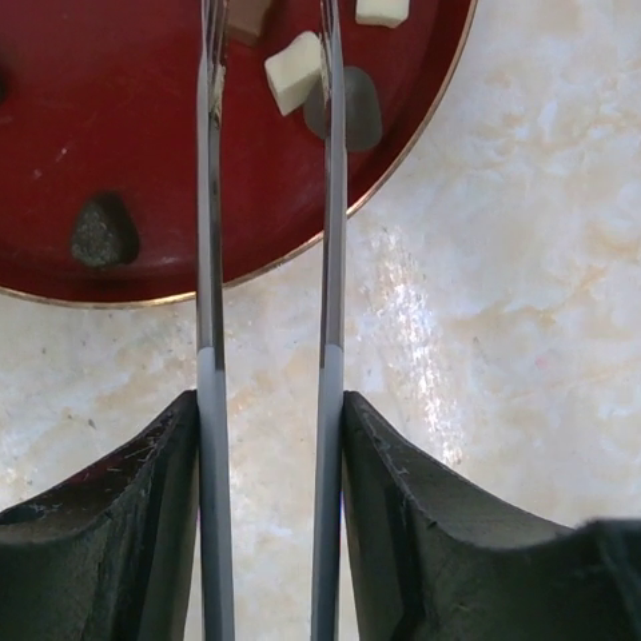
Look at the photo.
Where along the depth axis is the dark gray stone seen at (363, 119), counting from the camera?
I'd say 23.4 centimetres.
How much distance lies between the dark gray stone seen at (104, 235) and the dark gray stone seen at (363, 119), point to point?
My estimate is 11.7 centimetres.
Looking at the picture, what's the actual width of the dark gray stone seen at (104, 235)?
About 2.6 centimetres across.
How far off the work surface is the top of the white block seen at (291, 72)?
It reaches 2.9 centimetres.
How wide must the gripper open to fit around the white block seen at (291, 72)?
2.4 centimetres wide.
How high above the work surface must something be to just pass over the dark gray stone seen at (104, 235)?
Its top is 2.1 centimetres up.
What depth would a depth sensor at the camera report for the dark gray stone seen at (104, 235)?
It's about 24.2 centimetres away.
